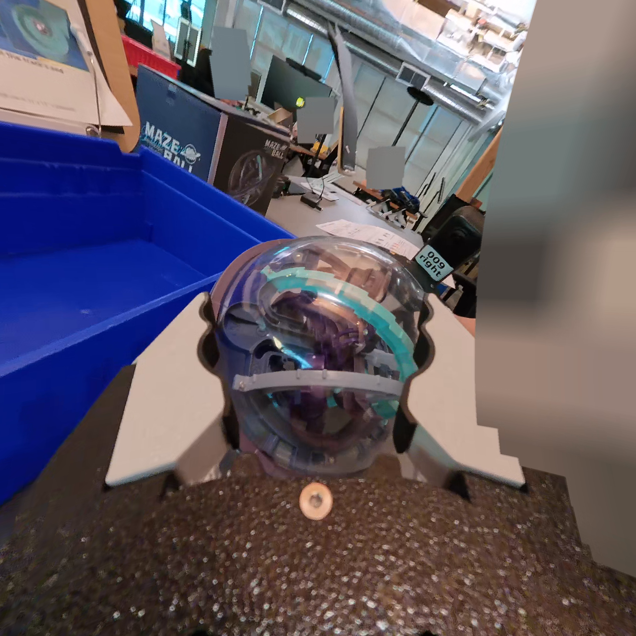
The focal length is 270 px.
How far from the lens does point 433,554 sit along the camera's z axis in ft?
0.143

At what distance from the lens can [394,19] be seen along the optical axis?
433.2 centimetres

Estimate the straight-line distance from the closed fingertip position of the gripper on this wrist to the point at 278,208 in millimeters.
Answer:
662

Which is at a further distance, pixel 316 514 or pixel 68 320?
pixel 68 320

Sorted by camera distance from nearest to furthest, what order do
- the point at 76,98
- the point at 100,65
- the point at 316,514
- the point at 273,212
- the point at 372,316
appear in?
the point at 316,514 < the point at 372,316 < the point at 76,98 < the point at 100,65 < the point at 273,212

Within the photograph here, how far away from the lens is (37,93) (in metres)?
0.218

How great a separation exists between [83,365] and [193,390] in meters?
0.068

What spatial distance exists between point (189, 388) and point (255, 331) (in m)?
0.054

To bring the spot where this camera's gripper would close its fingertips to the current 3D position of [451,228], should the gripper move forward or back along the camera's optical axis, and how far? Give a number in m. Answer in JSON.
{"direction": "forward", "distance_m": 0.114}

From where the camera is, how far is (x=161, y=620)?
0.037 metres

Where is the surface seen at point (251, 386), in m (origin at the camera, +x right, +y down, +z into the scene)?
(-0.029, 0.030, 0.117)

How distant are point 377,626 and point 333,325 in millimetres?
100

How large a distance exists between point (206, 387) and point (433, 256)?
0.945 feet

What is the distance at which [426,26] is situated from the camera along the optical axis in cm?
421.9

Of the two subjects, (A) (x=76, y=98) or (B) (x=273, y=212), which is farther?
(B) (x=273, y=212)

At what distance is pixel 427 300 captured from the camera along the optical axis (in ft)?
0.398

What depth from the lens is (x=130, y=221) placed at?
317mm

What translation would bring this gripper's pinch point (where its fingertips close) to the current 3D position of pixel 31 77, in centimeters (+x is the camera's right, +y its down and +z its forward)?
(-23.3, -18.1, 6.4)

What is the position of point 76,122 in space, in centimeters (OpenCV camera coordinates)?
(-21.8, -17.7, 24.1)

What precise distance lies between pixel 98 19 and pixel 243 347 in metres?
0.383

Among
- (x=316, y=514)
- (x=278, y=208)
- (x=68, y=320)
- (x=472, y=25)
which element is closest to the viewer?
(x=316, y=514)

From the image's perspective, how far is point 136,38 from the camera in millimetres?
3987

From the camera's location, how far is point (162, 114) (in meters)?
0.387

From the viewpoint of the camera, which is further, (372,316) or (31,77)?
(31,77)

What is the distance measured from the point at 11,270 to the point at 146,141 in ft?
1.003

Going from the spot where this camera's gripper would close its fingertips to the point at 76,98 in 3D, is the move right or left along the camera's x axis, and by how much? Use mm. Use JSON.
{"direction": "left", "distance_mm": 221}

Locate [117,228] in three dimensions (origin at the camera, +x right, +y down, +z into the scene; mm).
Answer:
(-231, -103, 308)
